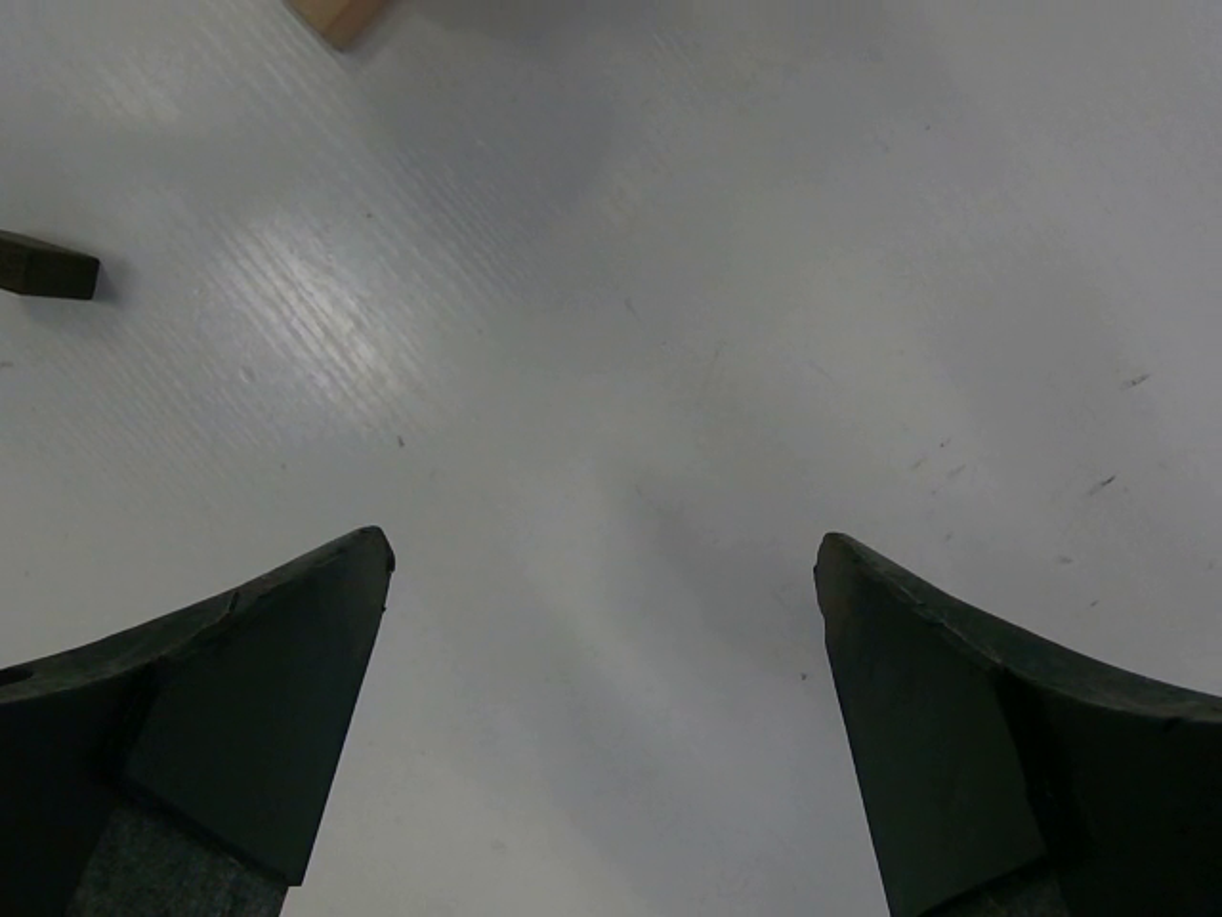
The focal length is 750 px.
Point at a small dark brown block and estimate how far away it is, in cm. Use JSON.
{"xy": [35, 268], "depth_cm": 22.4}
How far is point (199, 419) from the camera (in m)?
0.255
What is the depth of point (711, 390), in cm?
25.3
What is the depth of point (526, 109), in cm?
24.0
